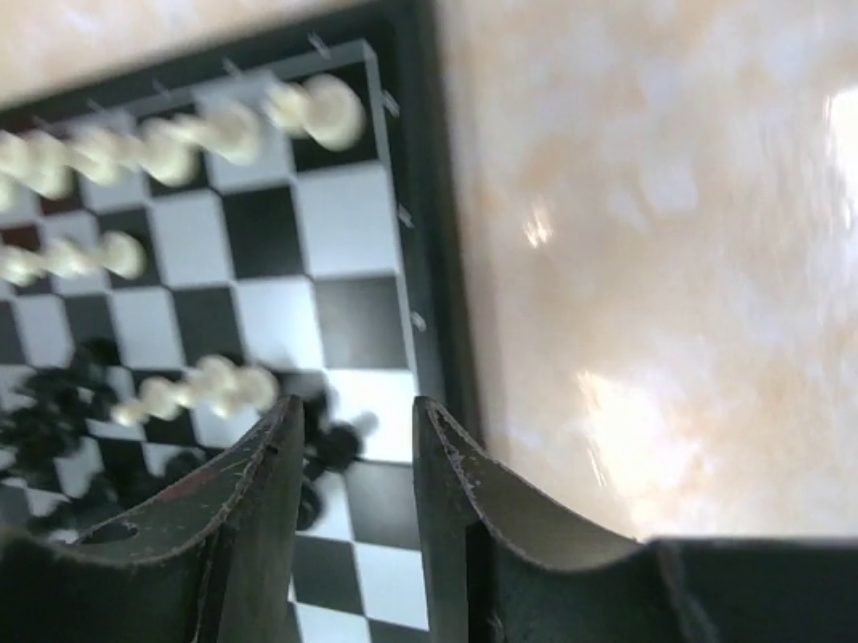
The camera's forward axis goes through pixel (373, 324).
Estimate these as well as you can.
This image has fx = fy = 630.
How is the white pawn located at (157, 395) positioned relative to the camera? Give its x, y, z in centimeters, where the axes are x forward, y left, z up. (24.7, 8.5, -2.8)
